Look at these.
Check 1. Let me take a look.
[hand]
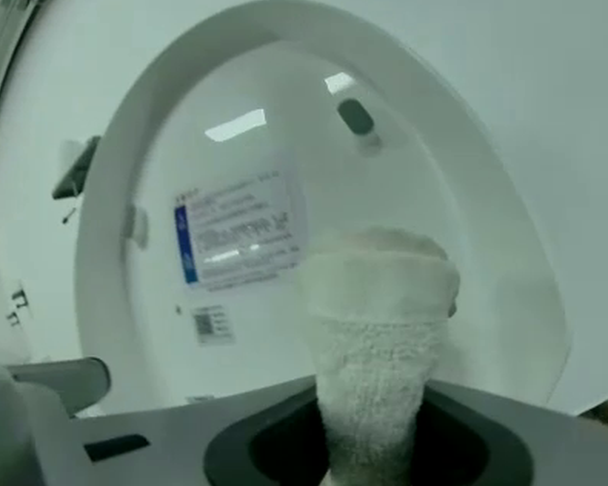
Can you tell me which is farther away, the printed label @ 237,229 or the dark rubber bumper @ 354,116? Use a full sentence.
Comparing the dark rubber bumper @ 354,116 and the printed label @ 237,229, the more distant object is the printed label.
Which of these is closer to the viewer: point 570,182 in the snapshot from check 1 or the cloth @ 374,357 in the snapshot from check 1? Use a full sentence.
When point 570,182 in the snapshot from check 1 and the cloth @ 374,357 in the snapshot from check 1 are compared by distance to the camera, the closer is the cloth @ 374,357 in the snapshot from check 1.
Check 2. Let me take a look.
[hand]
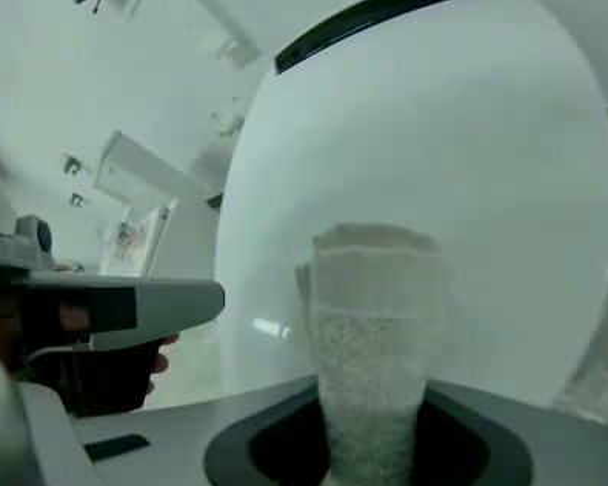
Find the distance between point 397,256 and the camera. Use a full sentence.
From the lens, point 397,256 is about 6.9 cm away.
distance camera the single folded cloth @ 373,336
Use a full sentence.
The camera is separated from the single folded cloth @ 373,336 by 6.5 cm.
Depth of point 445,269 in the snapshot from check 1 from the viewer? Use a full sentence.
The image puts point 445,269 in the snapshot from check 1 at a depth of 6.8 cm.
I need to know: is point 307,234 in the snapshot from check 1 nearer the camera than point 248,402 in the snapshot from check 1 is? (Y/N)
N
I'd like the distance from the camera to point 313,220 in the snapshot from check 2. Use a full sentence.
The camera's distance to point 313,220 in the snapshot from check 2 comes out to 18.5 cm.
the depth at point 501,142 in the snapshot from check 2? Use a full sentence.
In camera coordinates, point 501,142 in the snapshot from check 2 has a depth of 10.4 cm.
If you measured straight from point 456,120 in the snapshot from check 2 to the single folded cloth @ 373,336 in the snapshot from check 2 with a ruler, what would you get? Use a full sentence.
Point 456,120 in the snapshot from check 2 and the single folded cloth @ 373,336 in the snapshot from check 2 are 15.3 cm apart.
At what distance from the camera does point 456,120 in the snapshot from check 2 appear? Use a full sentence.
The z-distance from the camera to point 456,120 in the snapshot from check 2 is 12.7 cm.
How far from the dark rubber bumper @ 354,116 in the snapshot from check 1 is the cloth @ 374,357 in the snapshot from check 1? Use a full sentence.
The distance of the cloth @ 374,357 in the snapshot from check 1 from the dark rubber bumper @ 354,116 in the snapshot from check 1 is about 17.1 cm.
